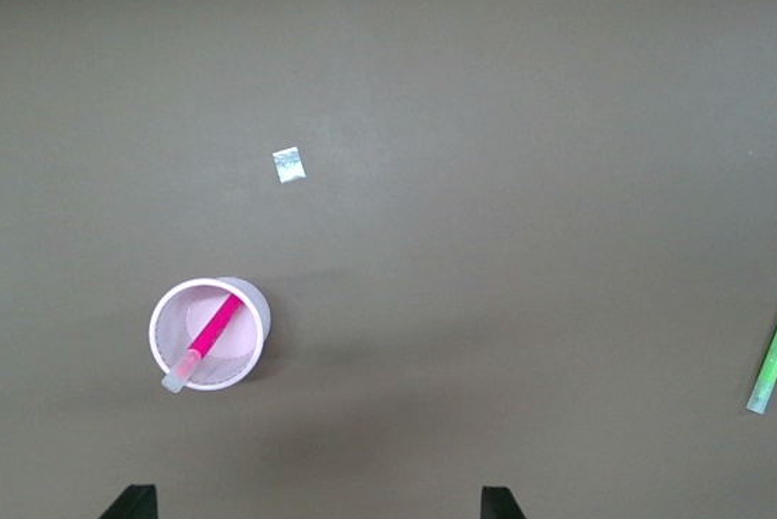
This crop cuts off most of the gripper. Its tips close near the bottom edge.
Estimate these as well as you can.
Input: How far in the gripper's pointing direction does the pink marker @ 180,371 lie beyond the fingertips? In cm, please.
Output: 26.1cm
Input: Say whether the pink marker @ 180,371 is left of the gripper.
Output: yes
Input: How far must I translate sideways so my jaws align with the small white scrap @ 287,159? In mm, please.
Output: 56mm to the left
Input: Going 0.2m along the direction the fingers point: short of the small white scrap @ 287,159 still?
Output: yes
